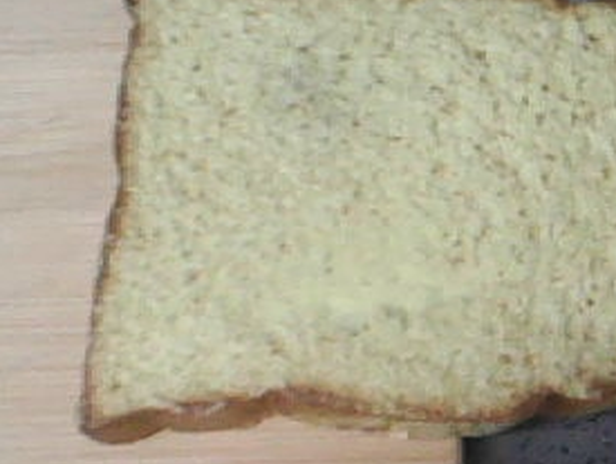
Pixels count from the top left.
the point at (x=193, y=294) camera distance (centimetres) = 25.3
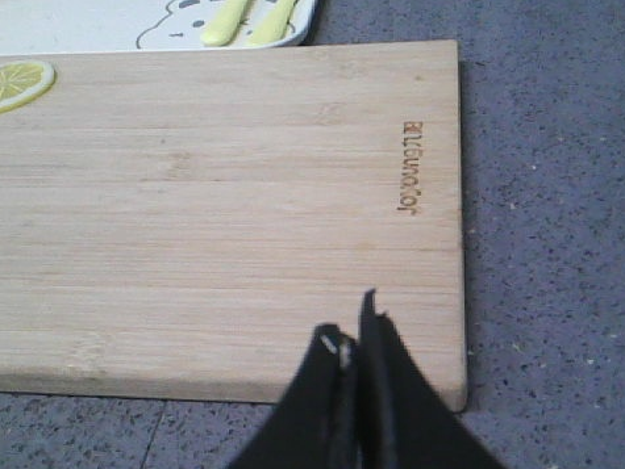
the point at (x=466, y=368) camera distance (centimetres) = 23.5
